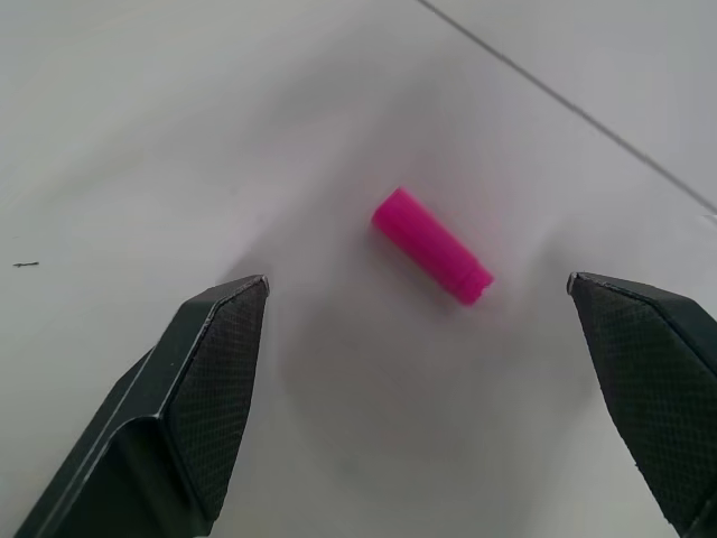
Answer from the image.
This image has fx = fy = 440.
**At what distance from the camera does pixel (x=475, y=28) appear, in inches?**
about 6.1 inches

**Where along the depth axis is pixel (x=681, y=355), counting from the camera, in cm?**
about 6.4 centimetres

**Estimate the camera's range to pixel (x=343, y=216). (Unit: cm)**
about 12.5 centimetres

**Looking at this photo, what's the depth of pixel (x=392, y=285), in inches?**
about 4.8 inches

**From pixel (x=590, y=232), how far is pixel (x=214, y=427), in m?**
about 0.124 metres

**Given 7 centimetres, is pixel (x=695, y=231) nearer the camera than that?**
no

